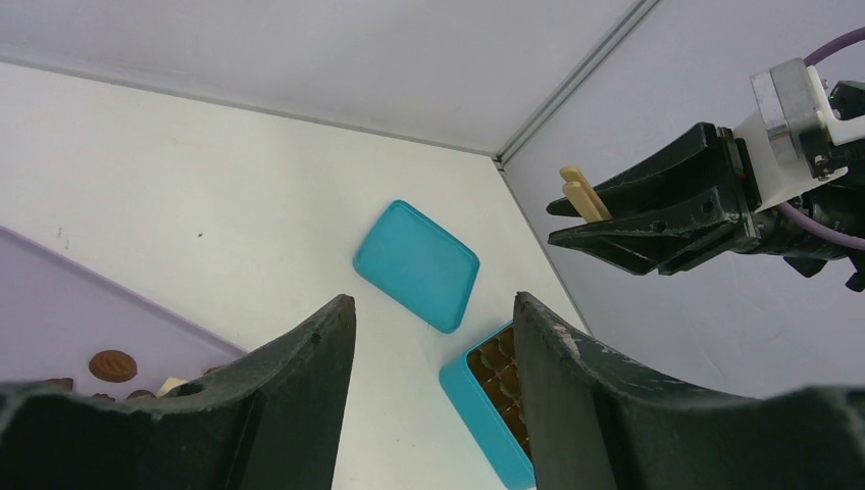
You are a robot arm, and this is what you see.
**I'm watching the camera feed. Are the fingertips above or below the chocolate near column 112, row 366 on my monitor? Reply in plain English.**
The fingertips appear above the chocolate near column 112, row 366 in the photo.

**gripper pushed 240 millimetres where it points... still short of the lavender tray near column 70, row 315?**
No.

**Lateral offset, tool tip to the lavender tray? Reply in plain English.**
333 millimetres to the left to line up with the lavender tray.

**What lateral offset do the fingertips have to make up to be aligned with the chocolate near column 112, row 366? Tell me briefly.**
285 millimetres to the left, more or less.

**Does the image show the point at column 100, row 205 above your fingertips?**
Yes.

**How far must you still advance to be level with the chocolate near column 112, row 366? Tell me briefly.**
84 millimetres along the approach axis.

